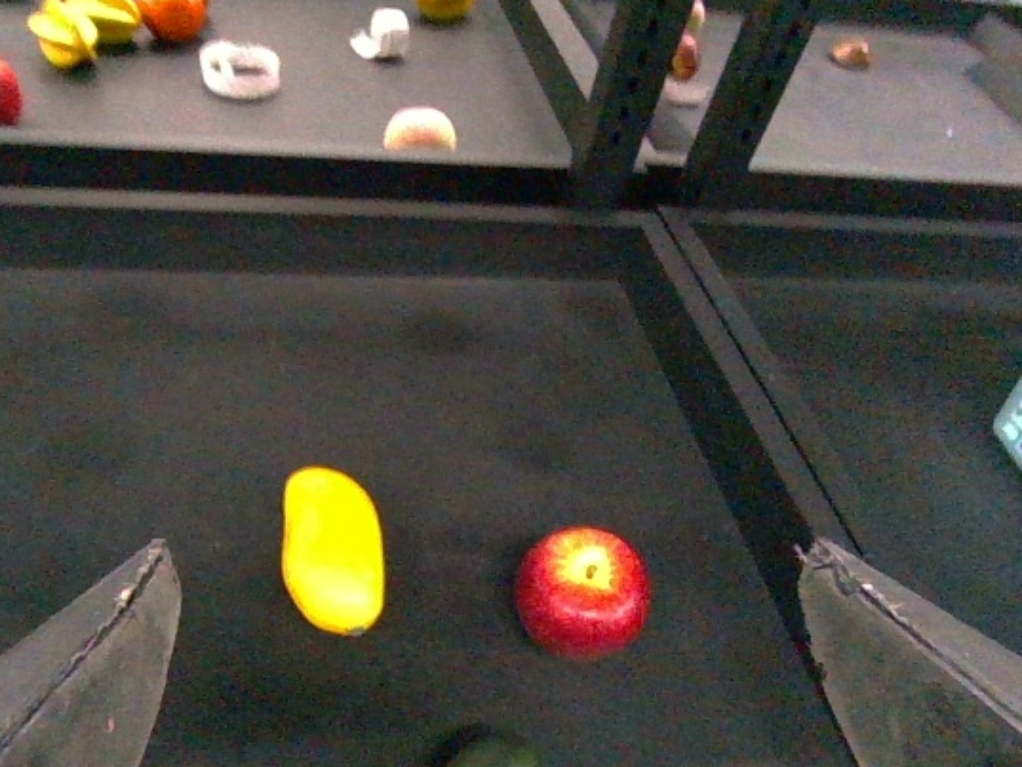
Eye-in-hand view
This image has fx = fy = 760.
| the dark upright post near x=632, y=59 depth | 0.636 m |
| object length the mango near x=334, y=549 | 0.108 m |
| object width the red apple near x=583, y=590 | 0.080 m |
